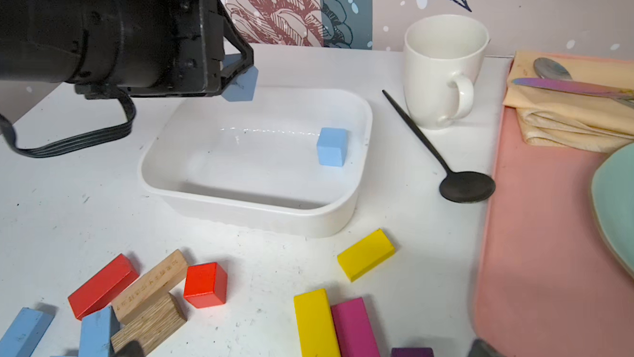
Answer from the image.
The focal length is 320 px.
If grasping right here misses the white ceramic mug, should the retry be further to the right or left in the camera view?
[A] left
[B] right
B
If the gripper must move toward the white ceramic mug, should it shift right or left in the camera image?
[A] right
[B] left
A
